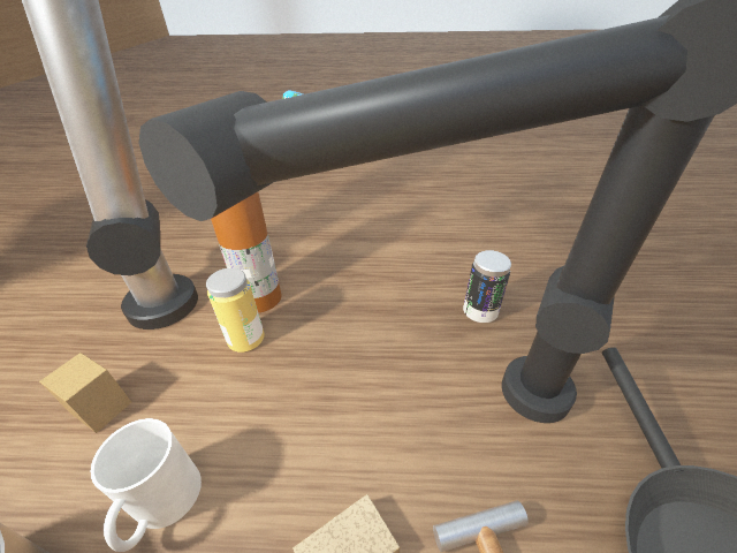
**Compute the depth of pixel (340, 183) in camera coordinates. [cm] Tell me briefly.**
118.8 centimeters or so.

**distance camera the jar located at (235, 309)
[cm] Tell me briefly.**
Looks like 60.0 centimeters.

**What's the straight distance from the jar located at (235, 309) over to the box located at (86, 392), in cm? Tell me briefly.**
Approximately 22.6 centimeters.

